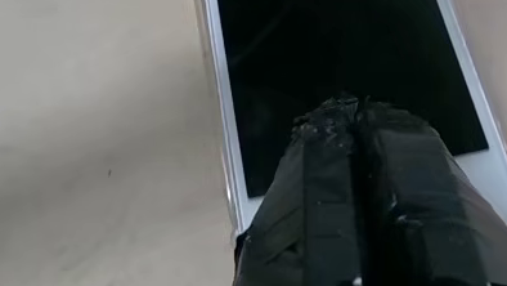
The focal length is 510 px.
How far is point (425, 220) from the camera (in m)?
0.061
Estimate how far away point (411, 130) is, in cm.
8.0
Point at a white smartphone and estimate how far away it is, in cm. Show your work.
Position in the image: (335, 8)
Opposite edges: (205, 47), (454, 8)
Apparent span = sqrt((454 - 205)^2 + (47 - 8)^2) = 252 px
True span ≈ 6.0 cm
Distance = focal length * true span / apparent span = 510 * 6.0 / 252 = 12.1 cm
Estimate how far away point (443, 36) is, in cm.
11.8
